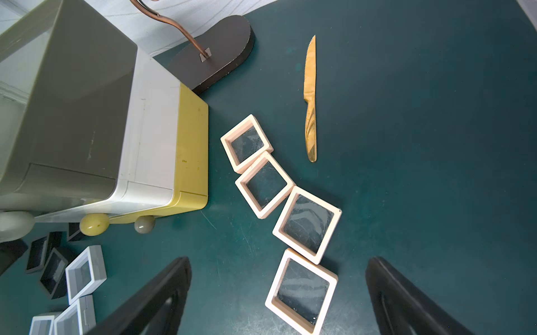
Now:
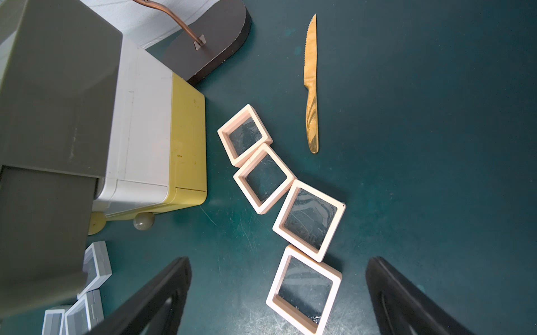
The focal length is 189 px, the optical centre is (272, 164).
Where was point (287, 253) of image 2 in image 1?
[286, 256]
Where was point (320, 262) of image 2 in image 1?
[317, 265]
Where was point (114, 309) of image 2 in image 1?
[109, 313]
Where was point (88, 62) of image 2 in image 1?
[107, 71]
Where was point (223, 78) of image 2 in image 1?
[226, 88]
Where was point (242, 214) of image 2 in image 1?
[242, 219]
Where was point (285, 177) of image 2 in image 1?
[285, 183]
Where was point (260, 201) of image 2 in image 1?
[260, 206]
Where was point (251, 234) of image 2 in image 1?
[250, 238]
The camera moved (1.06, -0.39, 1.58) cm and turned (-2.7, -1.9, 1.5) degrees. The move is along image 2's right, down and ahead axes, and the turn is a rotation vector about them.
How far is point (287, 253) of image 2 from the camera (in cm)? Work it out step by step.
In image 1: (286, 256)
Lens distortion: small, but non-square pixels can throw off triangulation
Estimated depth ≈ 23.9 cm
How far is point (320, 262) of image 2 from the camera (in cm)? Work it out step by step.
In image 1: (317, 265)
Lens distortion: small, but non-square pixels can throw off triangulation
Estimated depth ≈ 22.4 cm
